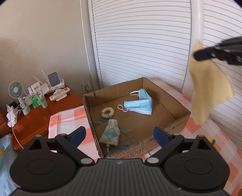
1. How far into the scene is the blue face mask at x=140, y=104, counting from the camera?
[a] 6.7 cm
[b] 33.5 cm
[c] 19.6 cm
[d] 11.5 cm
b
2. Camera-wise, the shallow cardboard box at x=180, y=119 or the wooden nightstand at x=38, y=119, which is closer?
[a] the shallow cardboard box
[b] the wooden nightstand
a
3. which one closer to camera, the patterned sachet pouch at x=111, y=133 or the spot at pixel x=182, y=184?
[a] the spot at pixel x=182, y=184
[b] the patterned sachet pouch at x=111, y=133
a
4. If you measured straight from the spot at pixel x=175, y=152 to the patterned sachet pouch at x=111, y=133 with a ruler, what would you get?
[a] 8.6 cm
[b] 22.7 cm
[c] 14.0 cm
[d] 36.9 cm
b
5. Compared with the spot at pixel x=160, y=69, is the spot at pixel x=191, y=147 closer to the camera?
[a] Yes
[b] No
a
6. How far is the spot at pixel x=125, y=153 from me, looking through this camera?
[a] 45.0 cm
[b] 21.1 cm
b
